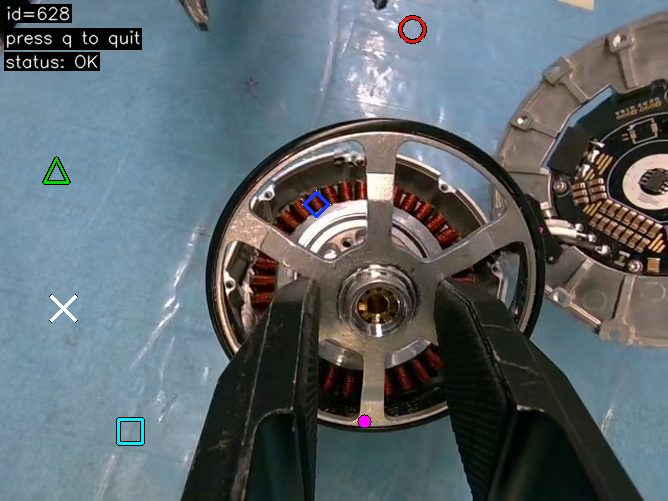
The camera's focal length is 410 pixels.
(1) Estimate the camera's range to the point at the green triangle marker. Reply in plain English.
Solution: Its depth is about 6.9 inches.
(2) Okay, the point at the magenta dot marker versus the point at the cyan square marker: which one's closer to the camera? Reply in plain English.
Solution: Closer: the point at the magenta dot marker
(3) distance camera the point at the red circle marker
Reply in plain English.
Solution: Estimated at 8.5 inches.
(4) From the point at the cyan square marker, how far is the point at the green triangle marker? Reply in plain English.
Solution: It comes to 4.4 inches.
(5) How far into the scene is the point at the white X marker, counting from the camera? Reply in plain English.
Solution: Close to 6.1 inches.
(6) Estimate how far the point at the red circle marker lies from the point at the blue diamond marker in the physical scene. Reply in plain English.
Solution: Close to 5.6 inches.
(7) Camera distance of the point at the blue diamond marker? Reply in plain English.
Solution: 5.2 inches from the camera.
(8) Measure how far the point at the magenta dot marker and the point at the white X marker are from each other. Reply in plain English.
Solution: It's about 4.8 inches.
